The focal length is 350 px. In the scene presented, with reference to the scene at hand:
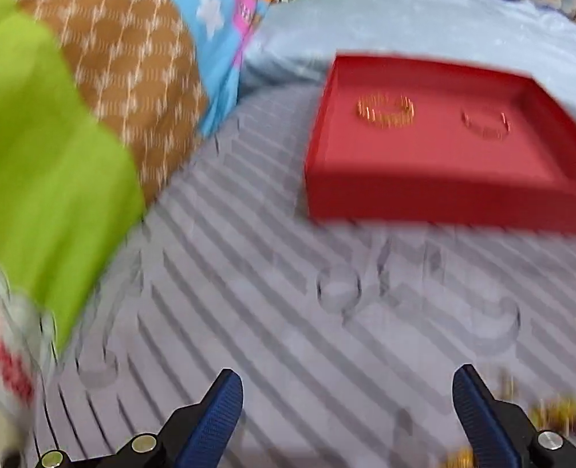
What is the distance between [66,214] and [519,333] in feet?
1.01

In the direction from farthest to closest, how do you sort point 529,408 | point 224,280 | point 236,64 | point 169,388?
point 236,64 → point 224,280 → point 169,388 → point 529,408

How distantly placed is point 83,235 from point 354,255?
0.636 feet

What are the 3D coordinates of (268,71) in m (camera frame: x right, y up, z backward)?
(-0.031, 0.214, -0.431)

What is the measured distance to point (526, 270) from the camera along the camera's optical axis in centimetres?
19.1

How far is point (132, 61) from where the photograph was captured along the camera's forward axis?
27.1 cm

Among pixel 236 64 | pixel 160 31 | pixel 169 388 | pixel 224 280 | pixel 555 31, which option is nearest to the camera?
pixel 169 388

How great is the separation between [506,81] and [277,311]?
1.233 feet

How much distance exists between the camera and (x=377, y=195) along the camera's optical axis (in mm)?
213

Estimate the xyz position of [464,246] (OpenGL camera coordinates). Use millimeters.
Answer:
(116, -6, -212)

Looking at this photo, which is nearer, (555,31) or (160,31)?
(160,31)

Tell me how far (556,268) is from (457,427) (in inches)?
5.34

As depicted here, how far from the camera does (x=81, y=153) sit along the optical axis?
23.8cm

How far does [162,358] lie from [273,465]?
0.285ft

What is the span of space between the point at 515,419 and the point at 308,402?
0.11 m

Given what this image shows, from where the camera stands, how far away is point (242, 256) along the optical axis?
0.23 m

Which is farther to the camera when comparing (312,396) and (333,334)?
(333,334)

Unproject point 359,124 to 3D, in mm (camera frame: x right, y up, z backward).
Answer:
(67, 109, -330)

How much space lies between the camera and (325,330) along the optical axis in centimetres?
18.5

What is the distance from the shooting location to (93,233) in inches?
9.24

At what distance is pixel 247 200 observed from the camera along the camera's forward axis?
0.27 metres

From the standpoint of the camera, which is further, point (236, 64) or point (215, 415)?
point (236, 64)

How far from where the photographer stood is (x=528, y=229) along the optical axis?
0.21 m
